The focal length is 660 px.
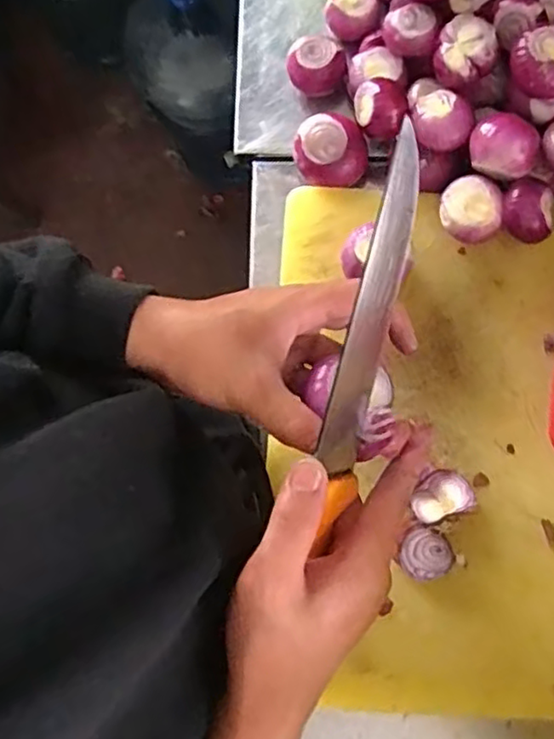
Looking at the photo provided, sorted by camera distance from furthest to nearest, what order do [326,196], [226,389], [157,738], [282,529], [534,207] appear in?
[326,196], [534,207], [226,389], [282,529], [157,738]

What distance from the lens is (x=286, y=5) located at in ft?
1.933

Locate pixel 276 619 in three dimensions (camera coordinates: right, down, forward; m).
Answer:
(0.002, 0.119, 0.330)

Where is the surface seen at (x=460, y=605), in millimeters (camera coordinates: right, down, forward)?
(142, 178, 498)

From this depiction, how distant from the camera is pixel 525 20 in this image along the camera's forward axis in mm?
474

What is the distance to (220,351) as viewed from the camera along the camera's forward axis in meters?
0.372

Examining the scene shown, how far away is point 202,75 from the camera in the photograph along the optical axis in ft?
3.414

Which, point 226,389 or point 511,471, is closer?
point 226,389

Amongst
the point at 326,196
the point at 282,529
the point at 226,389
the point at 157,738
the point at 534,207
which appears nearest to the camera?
the point at 157,738

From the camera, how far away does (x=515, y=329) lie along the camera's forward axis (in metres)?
0.513

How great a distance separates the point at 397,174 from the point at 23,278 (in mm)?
208

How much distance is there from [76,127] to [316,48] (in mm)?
922

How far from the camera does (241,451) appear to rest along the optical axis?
1.556ft

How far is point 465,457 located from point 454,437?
1.8 centimetres

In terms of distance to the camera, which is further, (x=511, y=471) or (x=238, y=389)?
(x=511, y=471)

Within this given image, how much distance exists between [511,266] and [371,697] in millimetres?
349

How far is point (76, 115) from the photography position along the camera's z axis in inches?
52.45

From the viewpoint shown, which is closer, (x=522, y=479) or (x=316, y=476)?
(x=316, y=476)

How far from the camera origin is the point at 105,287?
38.3 cm

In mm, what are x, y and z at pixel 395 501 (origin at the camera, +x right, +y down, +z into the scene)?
(65, 69, 352)

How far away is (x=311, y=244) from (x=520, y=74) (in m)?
0.209

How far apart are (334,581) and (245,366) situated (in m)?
0.120

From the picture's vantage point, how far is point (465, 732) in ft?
1.649
